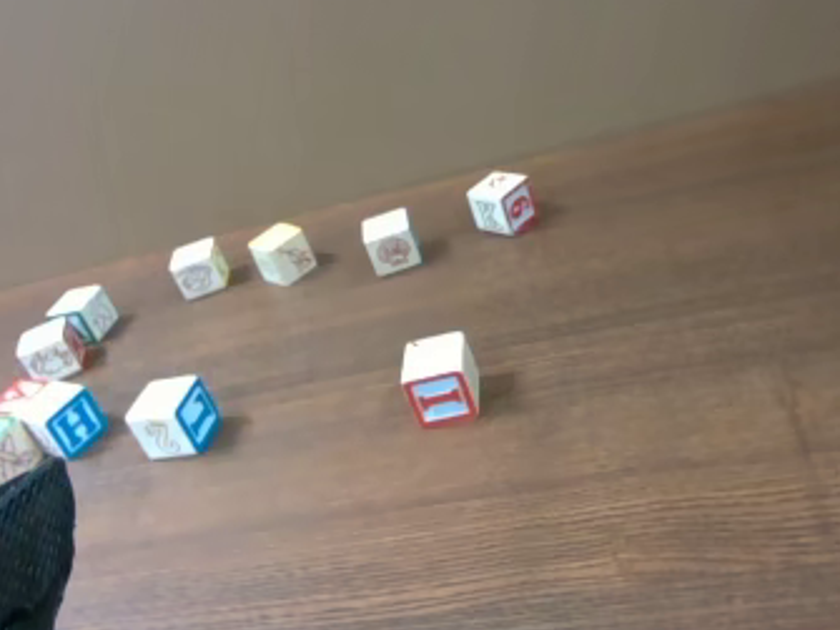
How far forward until the jaws are level with the cube @ <176, 417>?
[A] 1.7 in
[B] 3.1 in
[C] 10.1 in
[D] 5.6 in
[C]
Does the cube @ <176, 417> lie left or right of the jaws?
[A] right
[B] left
[B]
